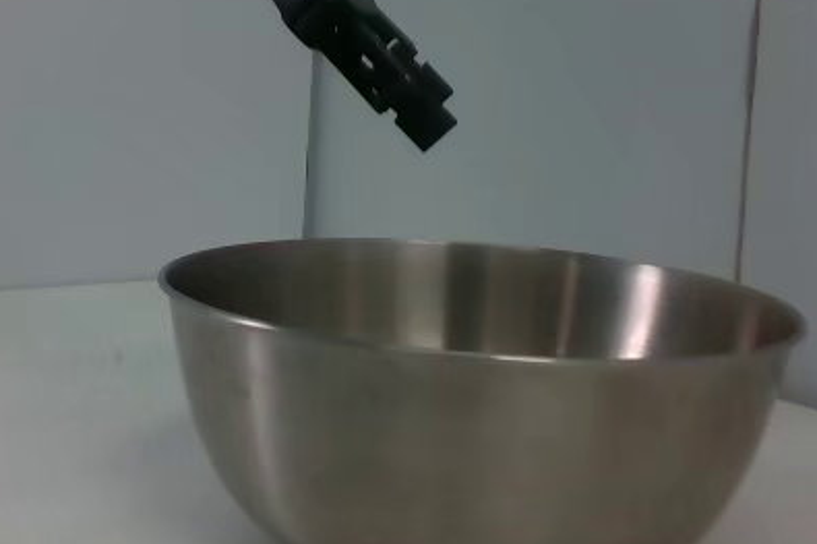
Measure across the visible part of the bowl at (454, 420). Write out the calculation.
Real size ≈ 17.7 cm
Edges: (192, 401), (757, 445)
Size in the image = √((757 − 192)² + (445 − 401)²) = 567 px
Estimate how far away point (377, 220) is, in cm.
98.2
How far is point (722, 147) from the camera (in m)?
0.72
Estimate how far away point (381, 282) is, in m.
0.55
